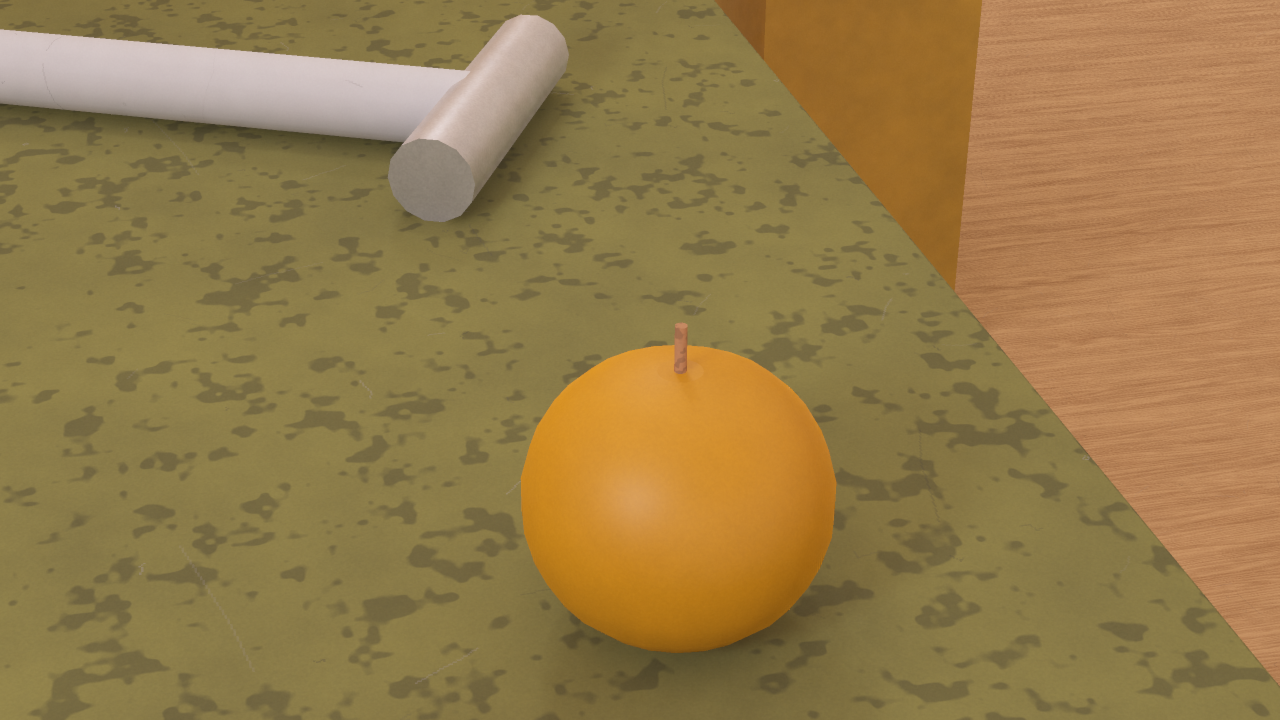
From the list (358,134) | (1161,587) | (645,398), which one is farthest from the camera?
(358,134)

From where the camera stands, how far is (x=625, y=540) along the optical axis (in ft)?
1.223

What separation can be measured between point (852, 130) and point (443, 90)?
1.278m

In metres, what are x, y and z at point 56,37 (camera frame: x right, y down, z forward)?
(-0.192, -0.106, 0.647)

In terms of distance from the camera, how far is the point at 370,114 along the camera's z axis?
62.1 cm

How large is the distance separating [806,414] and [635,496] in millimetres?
43

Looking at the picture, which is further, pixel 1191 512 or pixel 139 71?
pixel 1191 512

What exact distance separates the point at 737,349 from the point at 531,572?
0.112 meters

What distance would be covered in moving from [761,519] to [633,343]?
5.99 inches

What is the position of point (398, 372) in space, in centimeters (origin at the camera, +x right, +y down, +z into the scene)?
(-6.2, 0.3, 50.6)

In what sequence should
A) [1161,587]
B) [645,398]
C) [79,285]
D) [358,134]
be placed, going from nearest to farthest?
[645,398], [1161,587], [79,285], [358,134]

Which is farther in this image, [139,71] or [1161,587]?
[139,71]

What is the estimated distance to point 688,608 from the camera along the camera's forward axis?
37.7 centimetres

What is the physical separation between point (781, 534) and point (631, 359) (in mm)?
48

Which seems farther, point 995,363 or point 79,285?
point 79,285

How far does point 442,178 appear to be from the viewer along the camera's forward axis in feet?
1.893

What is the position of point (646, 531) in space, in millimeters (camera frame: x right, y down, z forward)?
(1, 32, 371)

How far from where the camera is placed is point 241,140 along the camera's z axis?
63.7 cm

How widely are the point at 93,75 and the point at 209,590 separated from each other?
0.887 feet

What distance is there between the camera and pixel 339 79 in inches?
24.49

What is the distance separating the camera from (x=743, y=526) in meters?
0.373

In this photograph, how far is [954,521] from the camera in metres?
0.448

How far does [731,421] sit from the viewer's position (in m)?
0.378
